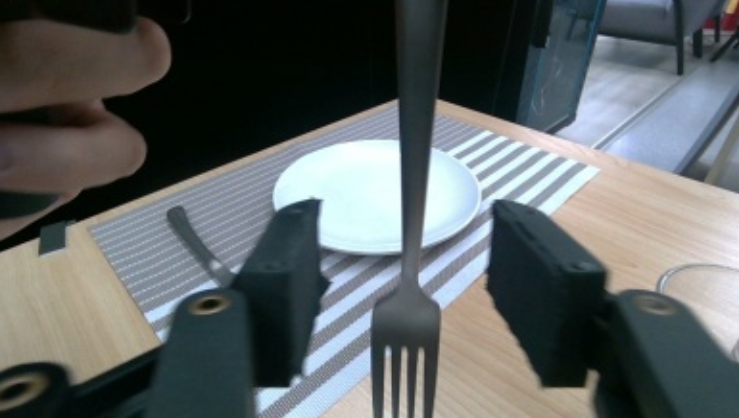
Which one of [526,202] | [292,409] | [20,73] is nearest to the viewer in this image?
[20,73]

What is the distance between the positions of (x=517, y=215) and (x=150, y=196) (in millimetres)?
439

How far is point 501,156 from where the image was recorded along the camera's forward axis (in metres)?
0.494

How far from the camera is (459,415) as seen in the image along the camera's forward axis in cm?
24.1

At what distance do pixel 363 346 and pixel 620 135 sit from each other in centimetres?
216.4

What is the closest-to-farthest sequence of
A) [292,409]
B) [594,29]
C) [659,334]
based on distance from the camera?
[659,334] < [292,409] < [594,29]

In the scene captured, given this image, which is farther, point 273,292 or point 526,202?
point 526,202

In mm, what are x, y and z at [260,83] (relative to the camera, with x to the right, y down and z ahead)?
(-319, -367, 1214)

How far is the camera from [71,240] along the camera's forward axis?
1.262ft

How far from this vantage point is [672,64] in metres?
2.903

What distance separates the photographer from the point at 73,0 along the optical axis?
3.05 inches

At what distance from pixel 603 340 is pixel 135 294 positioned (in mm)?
341

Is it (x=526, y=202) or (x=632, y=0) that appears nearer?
(x=526, y=202)

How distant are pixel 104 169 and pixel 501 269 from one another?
0.112 metres

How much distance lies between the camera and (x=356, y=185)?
17.25 inches

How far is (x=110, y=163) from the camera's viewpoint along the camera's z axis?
0.120m

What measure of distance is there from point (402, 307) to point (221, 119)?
1.145 m

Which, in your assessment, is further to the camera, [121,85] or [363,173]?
[363,173]

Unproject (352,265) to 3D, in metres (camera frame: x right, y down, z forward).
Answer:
(-0.014, 0.047, 0.345)

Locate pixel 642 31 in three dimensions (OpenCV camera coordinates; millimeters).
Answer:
(1789, -1167, 2704)

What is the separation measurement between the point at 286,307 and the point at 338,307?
24.3cm

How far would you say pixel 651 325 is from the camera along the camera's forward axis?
0.062 metres

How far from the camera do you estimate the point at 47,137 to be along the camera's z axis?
0.106 m
